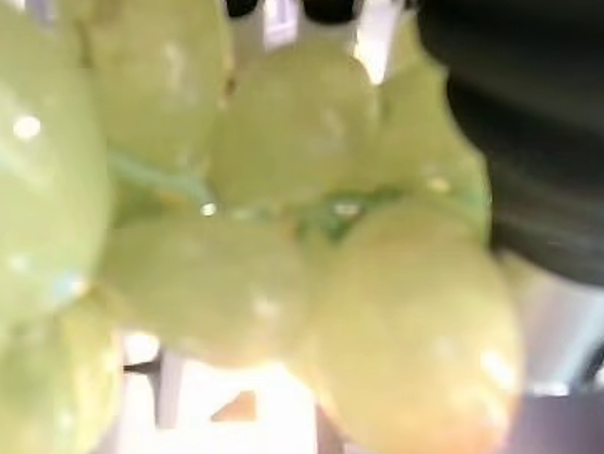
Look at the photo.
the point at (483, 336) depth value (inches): 3.1
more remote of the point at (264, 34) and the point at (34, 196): point at (264, 34)
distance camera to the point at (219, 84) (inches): 3.1
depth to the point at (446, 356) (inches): 3.1
